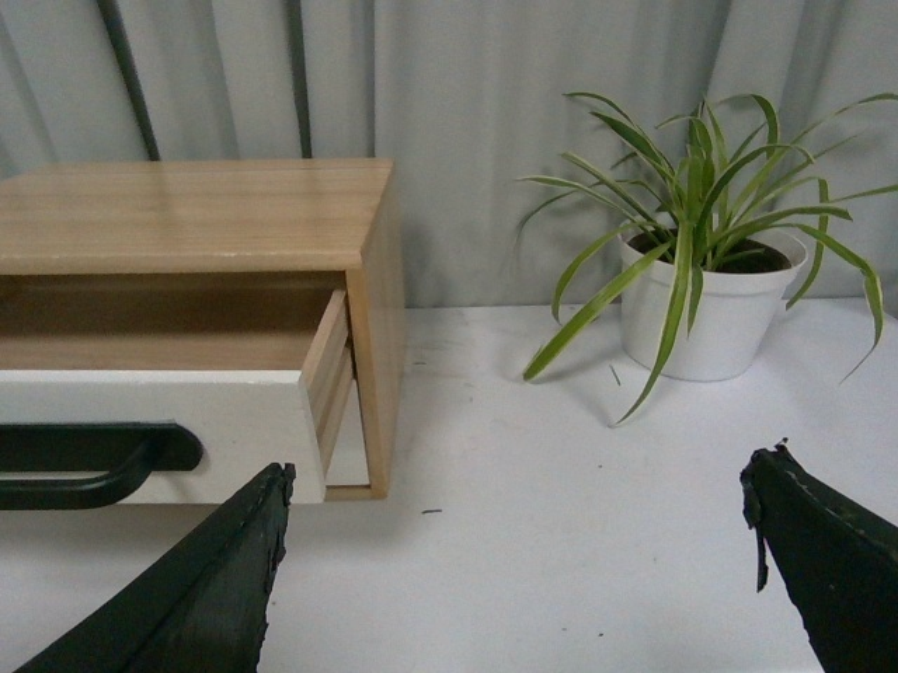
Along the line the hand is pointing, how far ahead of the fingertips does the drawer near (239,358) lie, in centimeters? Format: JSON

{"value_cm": 25}

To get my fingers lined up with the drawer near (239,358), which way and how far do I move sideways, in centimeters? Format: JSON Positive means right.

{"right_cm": -15}

